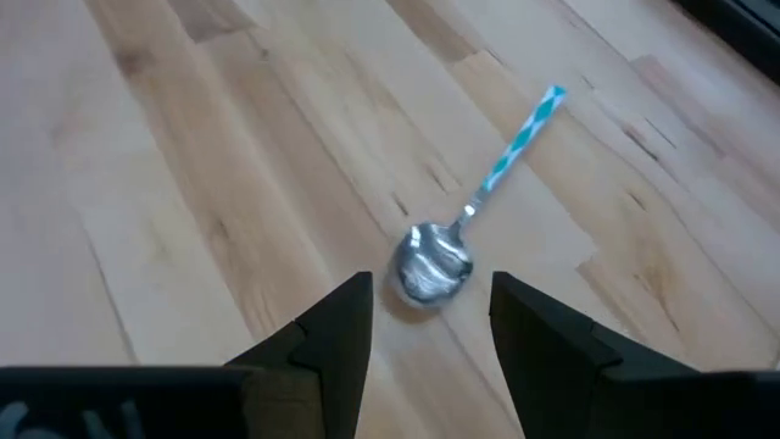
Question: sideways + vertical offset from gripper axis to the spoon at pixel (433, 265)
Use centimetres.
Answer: 1 to the right and 3 down

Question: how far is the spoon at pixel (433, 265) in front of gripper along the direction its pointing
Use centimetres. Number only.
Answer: 7

